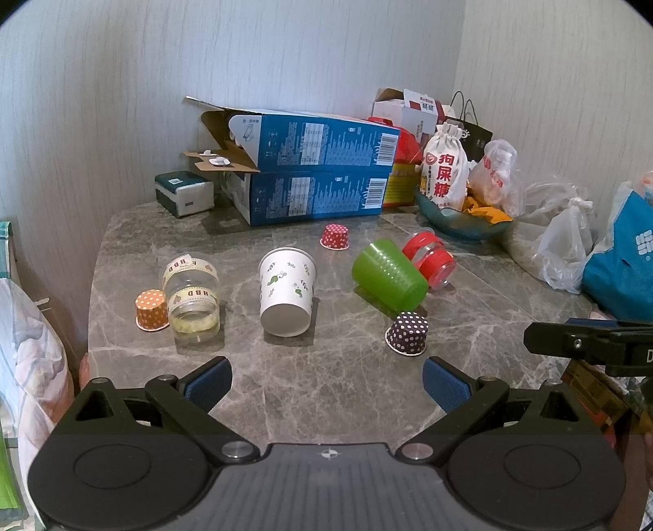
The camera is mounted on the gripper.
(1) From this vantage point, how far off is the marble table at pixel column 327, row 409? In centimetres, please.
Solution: 25
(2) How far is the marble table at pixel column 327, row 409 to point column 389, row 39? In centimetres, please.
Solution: 97
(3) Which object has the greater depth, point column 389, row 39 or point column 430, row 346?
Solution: point column 389, row 39
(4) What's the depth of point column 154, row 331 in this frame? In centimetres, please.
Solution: 29
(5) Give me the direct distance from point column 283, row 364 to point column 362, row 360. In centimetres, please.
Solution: 8
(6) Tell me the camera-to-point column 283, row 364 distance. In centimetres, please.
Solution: 29
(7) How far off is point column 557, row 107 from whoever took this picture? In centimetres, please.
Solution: 61
